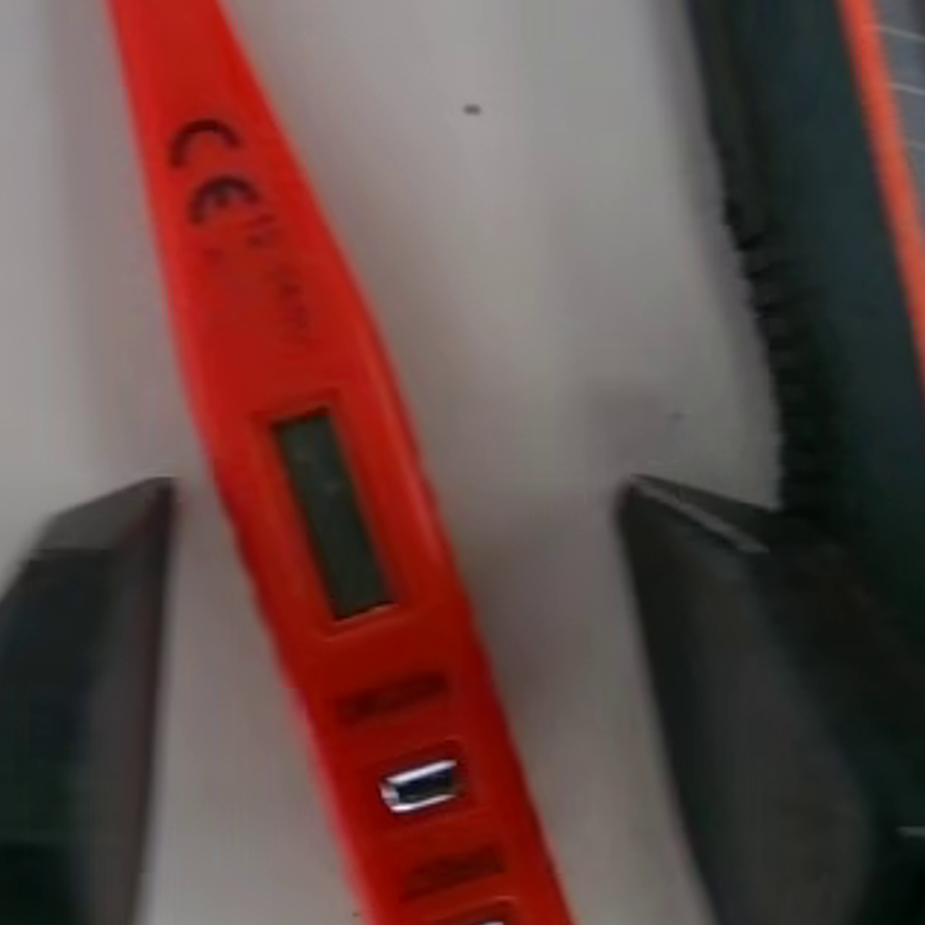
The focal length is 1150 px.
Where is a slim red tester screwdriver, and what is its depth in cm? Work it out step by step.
Location: (322, 489)
Opposite edges: (199, 420), (385, 358)
Size in the image = √((385 - 199)² + (420 - 358)²) = 196 px
Physical size ≈ 1.5 cm
Depth = focal length · physical size / size in the image = 1150 · 1.5 / 196 = 8.8 cm
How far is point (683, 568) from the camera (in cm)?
9.1
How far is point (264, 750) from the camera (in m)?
0.100
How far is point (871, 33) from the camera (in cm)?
8.6
